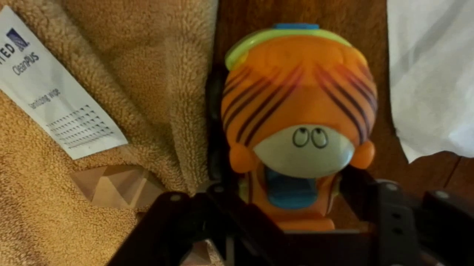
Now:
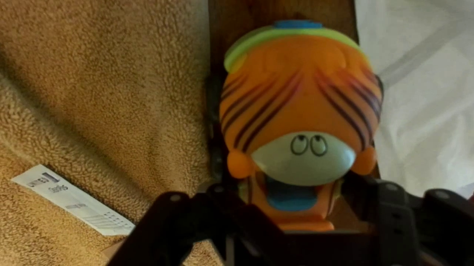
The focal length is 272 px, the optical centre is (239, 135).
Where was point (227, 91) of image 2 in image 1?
moved
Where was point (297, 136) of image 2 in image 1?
moved
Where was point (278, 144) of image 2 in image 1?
moved
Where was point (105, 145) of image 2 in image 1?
[97, 23]
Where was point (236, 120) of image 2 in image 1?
moved
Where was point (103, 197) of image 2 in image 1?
[86, 83]
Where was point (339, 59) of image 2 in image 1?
moved
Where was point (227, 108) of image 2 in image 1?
moved
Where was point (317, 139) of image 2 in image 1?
moved
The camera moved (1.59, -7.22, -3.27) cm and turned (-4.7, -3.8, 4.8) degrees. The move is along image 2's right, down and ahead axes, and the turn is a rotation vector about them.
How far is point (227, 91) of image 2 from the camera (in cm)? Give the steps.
In image 1: it moved, so can't triangulate
Depth by eye ≈ 13.0 cm
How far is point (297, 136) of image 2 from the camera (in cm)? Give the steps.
In image 1: it moved, so can't triangulate
Depth by eye ≈ 11.7 cm
